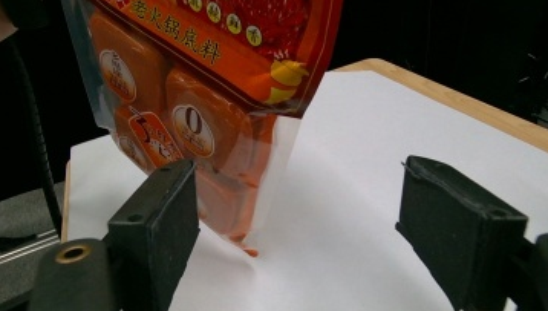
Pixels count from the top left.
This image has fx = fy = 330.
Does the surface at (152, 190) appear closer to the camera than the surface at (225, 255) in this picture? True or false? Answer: true
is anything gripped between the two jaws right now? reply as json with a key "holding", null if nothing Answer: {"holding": null}
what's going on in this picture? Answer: a black two-jaw gripper is open over a white tabletop, with a clear and red plastic package of orange blocks with chinese writing on the left.
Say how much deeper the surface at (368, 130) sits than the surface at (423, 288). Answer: ~0.181 metres
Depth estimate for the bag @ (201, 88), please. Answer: ~0.160 metres
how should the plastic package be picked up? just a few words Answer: pinch it gently, don't tear the plastic
